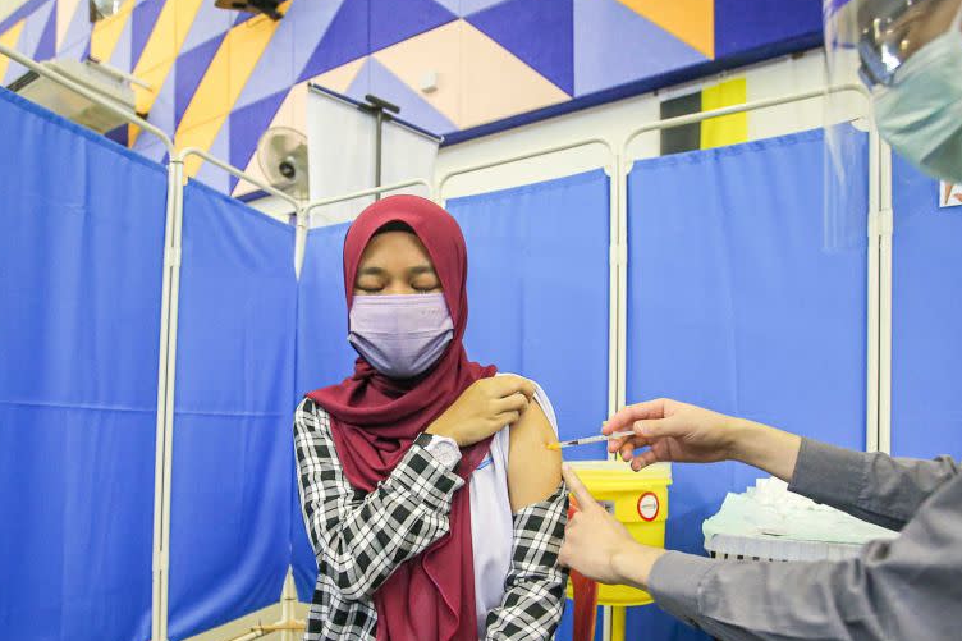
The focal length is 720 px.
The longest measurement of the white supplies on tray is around 30.7 cm.
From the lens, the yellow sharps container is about 135.3 cm away.
